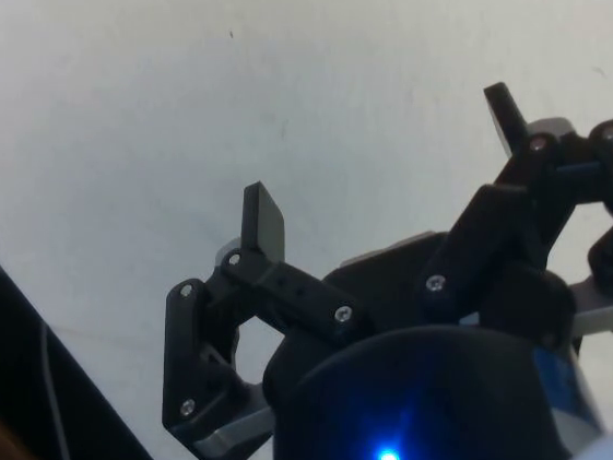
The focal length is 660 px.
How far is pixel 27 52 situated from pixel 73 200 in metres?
0.136

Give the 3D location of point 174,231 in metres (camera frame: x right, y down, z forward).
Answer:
(-0.118, 0.001, 0.592)

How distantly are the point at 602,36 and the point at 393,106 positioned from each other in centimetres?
14.6

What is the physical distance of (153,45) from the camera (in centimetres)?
47.7

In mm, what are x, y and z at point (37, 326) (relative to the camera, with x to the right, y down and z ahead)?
(-288, 103, 710)

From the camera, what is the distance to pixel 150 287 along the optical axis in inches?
25.29

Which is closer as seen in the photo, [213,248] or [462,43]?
[462,43]

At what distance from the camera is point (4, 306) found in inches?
29.18

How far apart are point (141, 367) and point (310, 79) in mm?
399

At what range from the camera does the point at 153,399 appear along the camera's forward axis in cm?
76.5

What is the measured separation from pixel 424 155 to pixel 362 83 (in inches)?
3.19

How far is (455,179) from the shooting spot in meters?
0.541

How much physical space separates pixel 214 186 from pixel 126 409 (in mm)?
361

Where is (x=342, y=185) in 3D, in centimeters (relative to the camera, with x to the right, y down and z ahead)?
(3.0, -3.7, 54.9)

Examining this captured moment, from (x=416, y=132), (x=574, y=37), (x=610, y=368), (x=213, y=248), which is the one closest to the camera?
(x=574, y=37)

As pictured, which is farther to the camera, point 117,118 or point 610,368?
point 610,368

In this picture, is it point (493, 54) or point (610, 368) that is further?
point (610, 368)

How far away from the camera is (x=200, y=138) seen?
527 millimetres

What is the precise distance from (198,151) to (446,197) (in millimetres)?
207

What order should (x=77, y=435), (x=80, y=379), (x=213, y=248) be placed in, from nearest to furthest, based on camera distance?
(x=213, y=248) → (x=80, y=379) → (x=77, y=435)

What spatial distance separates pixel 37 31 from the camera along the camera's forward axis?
1.555ft

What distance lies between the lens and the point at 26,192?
1.876 feet

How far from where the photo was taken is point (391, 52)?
47.3cm
